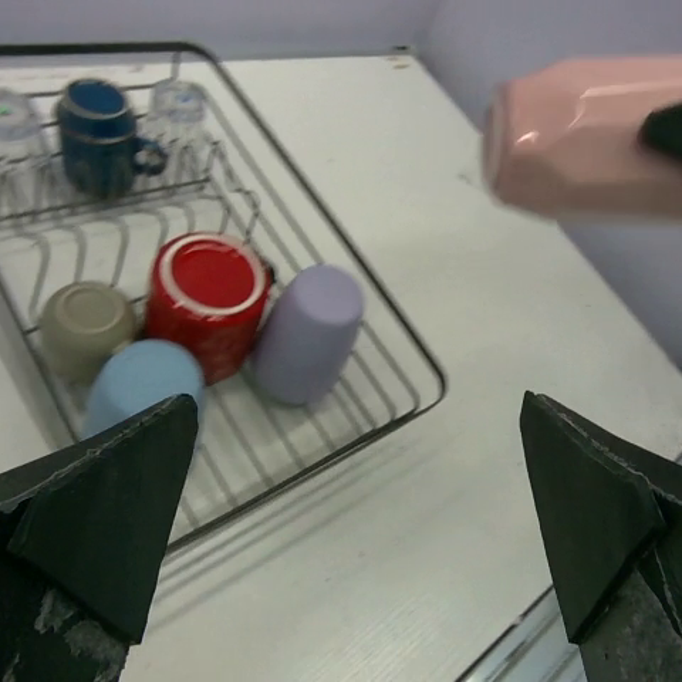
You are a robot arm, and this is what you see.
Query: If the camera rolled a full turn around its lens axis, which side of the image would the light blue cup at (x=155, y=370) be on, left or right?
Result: Left.
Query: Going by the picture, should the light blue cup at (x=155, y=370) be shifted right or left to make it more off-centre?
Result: Left.
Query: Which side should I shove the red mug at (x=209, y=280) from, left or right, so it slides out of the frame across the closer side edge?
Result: Right.
